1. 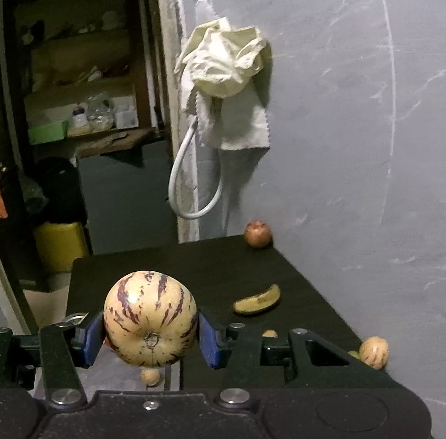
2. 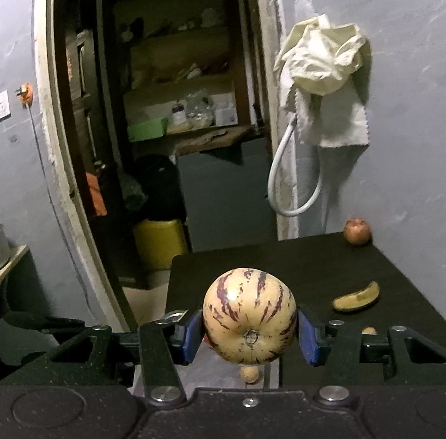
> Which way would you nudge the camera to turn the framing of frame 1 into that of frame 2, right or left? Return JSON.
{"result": "left"}
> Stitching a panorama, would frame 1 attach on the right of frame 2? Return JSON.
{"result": "yes"}
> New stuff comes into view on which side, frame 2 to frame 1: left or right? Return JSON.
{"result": "right"}
